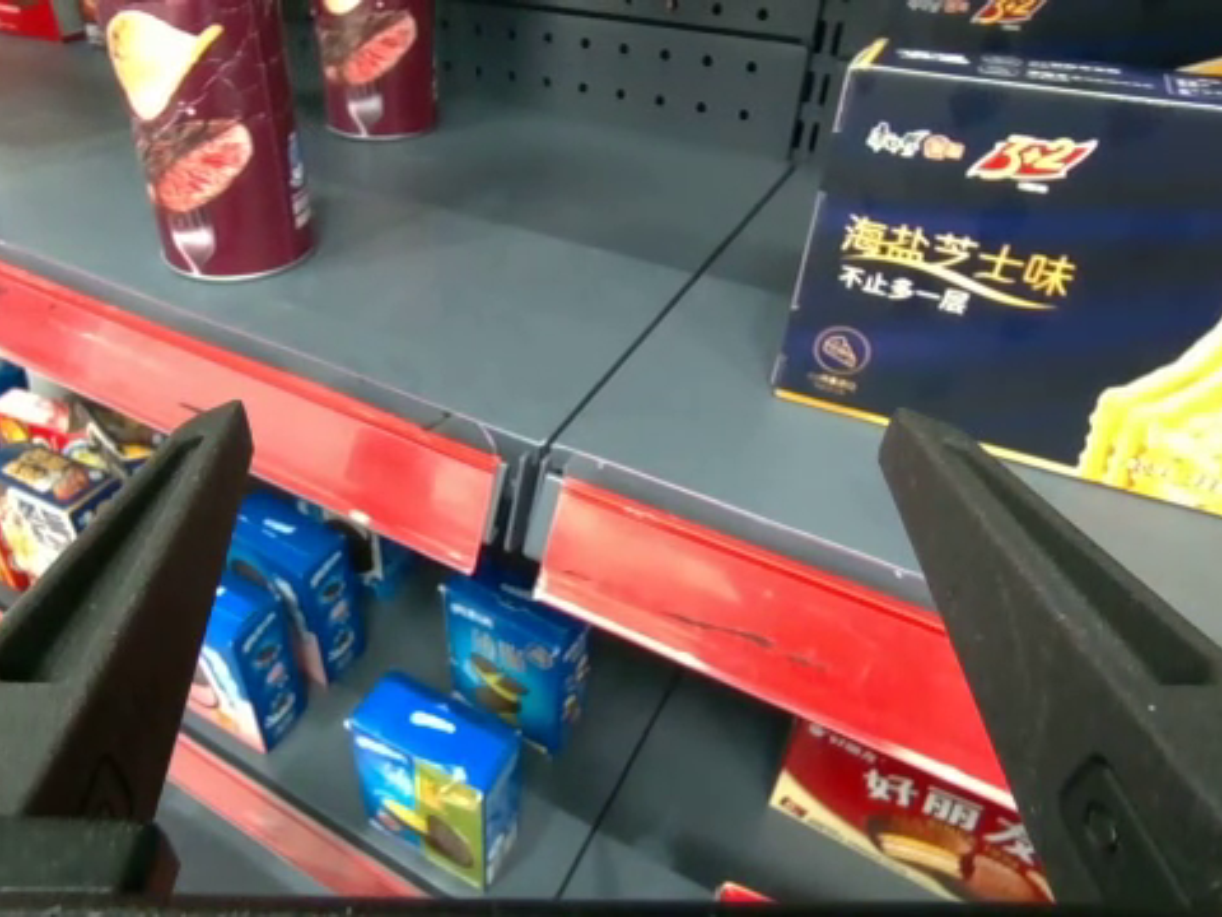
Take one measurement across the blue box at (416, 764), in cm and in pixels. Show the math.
Physical span ≈ 13.1 cm
Opposite edges: (346, 723), (515, 822)
Span in the image = sqrt((515 - 346)^2 + (822 - 723)^2) = 196 px
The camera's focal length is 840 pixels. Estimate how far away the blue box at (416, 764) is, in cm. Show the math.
Depth = focal length * physical span / span in the image = 840 * 13.1 / 196 = 56.1 cm
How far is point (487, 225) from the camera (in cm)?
40.2
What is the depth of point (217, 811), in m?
0.660
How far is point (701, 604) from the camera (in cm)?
25.5
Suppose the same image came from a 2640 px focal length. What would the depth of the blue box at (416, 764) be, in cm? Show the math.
Depth = focal length * physical span / span in the image = 2640 * 13.1 / 196 = 176.4 cm
